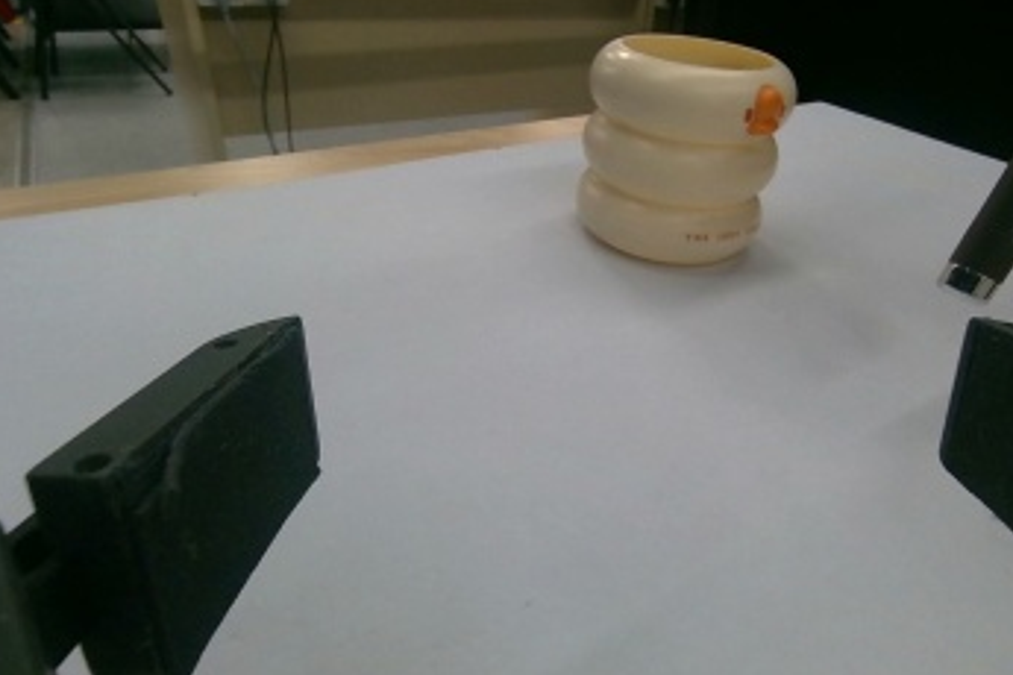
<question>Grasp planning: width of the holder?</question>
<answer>About 0.096 m across.</answer>
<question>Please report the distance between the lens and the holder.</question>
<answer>The holder sits about 0.303 m away.</answer>
